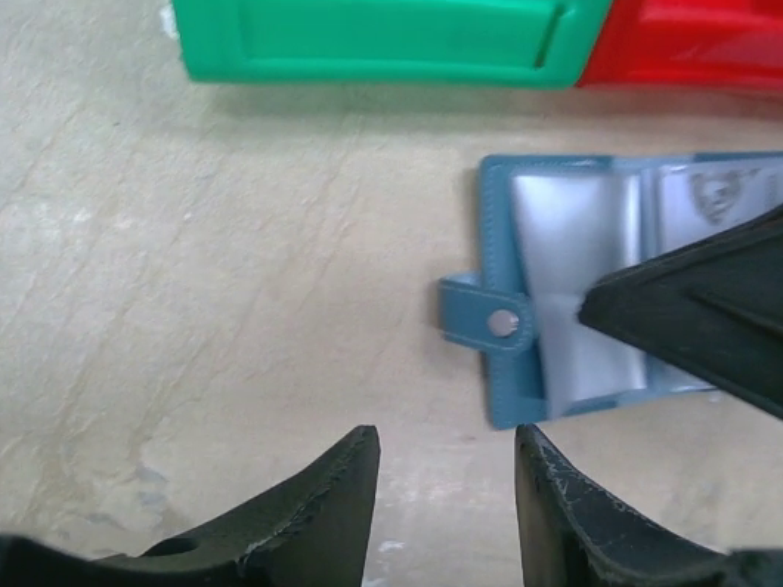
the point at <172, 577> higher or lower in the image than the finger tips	Lower.
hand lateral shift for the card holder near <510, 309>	Right by 0.8 inches.
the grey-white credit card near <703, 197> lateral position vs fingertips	Right by 4.1 inches.
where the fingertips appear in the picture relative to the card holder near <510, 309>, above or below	Below.
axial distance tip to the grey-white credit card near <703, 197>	4.9 inches.
